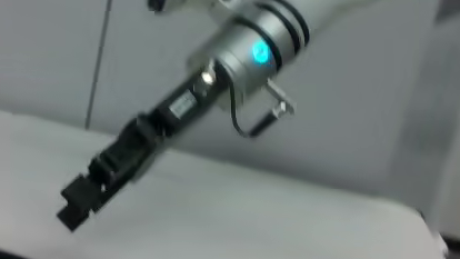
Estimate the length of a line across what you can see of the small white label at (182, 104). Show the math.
Physical size ≈ 2.1 cm
Edges: (172, 114), (193, 95)
Apparent size = √((193 − 172)² + (114 − 95)²) = 28 px
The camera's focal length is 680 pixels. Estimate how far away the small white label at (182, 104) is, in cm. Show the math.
Depth = focal length × physical size ÷ apparent size = 680 × 2.1 ÷ 28 = 51.0 cm
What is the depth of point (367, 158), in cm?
87.2
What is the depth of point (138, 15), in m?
0.874
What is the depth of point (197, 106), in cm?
48.8
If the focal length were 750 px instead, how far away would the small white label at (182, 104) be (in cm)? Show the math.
Depth = focal length × physical size ÷ apparent size = 750 × 2.1 ÷ 28 = 56.2 cm
